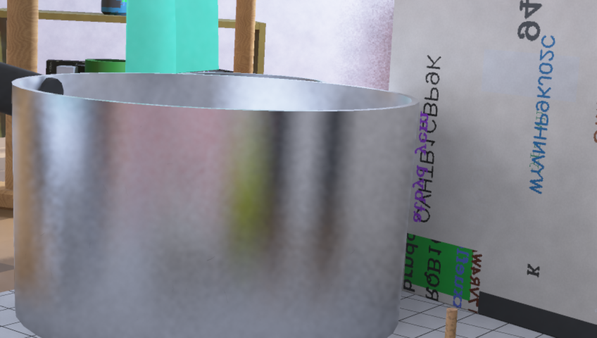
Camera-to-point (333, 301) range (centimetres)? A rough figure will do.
About 42 centimeters

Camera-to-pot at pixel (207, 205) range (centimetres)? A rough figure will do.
About 39 centimeters

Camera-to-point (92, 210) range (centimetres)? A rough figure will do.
About 40 centimeters

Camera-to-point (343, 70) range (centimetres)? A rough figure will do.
About 332 centimeters

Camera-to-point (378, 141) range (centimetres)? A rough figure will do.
About 42 centimeters

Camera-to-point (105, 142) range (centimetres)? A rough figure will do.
About 40 centimeters

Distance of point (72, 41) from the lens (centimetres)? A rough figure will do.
About 317 centimeters

